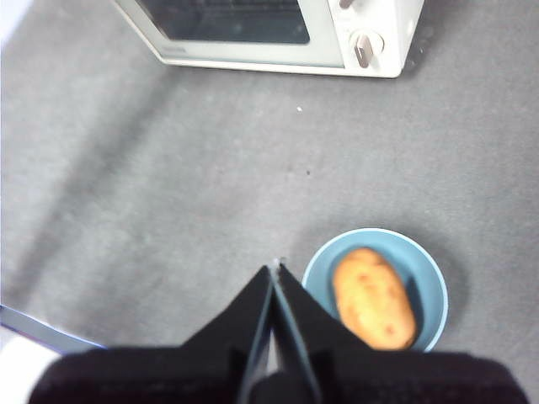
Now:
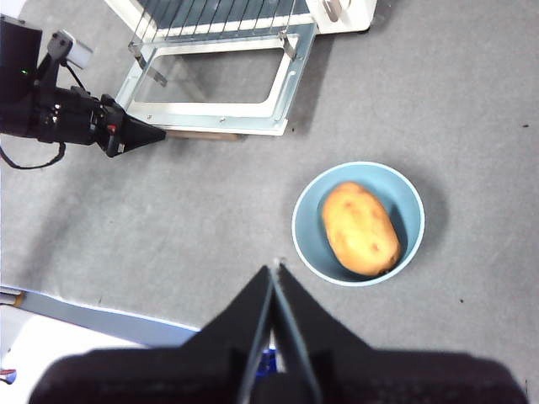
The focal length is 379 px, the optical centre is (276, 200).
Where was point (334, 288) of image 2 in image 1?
hidden
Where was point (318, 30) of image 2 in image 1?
[345, 72]
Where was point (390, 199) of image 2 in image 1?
[407, 269]
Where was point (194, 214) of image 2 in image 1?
[196, 251]
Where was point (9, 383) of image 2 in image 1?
out of view
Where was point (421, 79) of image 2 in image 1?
[450, 137]
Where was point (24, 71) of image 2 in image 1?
moved
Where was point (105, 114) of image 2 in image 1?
moved
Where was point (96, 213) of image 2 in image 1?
[92, 235]
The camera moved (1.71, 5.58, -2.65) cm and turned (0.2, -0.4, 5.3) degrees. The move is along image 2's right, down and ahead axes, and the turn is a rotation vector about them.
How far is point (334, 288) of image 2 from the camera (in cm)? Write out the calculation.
In image 1: hidden, so can't triangulate
Depth by eye ≈ 39.0 cm
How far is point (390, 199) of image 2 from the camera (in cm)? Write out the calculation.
In image 1: (407, 269)
Lens distortion: small
Corrected for the turn = (407, 269) rotated by (-0.2, 0.4, -5.3) degrees = (416, 258)
Disparity in y = 258 − 199 = 59 px
Pixels from centre = 258 − 200 = 58 px
Depth = (focal length × move down − pixels from centre × move ahead) / disparity = (379 × 5.58 − 58 × (-2.65)) / 59 = (2114.82 − (-153.7)) / 59 = 2268.52 / 59 = 38.4 cm
